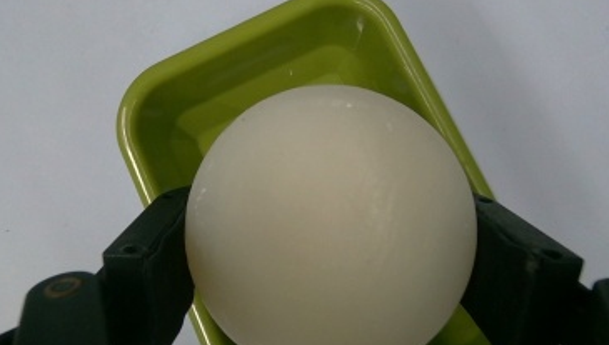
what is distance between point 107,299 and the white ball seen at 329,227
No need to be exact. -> 0.04 m
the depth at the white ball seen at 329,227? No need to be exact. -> 0.07 m
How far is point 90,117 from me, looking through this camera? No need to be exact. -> 0.15 m
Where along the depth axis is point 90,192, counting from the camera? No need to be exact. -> 0.14 m
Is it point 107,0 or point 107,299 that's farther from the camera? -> point 107,0
